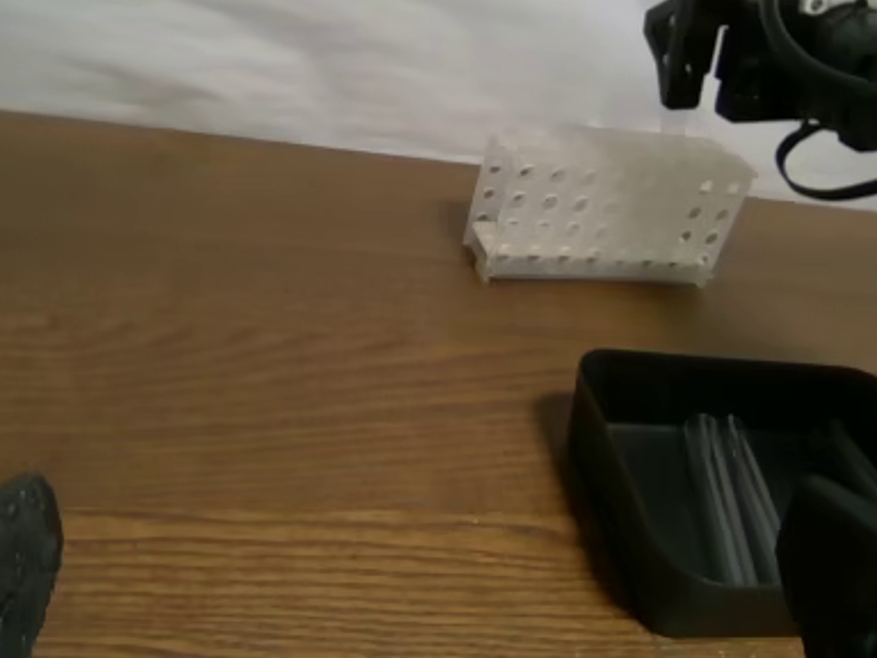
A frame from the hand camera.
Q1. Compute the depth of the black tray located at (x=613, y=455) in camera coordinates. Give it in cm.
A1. The black tray located at (x=613, y=455) sits about 32.2 cm away.

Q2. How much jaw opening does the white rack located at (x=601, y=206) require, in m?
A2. Just about 0.105 m.

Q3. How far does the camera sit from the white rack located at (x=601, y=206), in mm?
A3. Maybe 494 mm.

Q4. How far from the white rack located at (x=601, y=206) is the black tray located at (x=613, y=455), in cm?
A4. Around 21.2 cm.

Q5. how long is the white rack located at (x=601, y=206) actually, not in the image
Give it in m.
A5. Roughly 0.187 m at its longest.

